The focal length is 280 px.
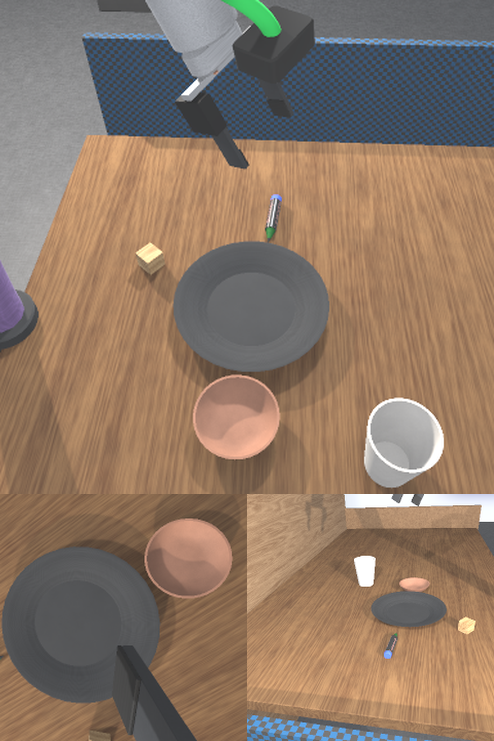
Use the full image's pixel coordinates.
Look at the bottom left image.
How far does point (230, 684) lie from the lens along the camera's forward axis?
1.473 feet

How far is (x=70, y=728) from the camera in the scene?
0.43 metres

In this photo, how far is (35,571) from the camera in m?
0.38

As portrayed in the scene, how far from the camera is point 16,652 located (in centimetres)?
38.9

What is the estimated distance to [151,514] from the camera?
41.7 centimetres
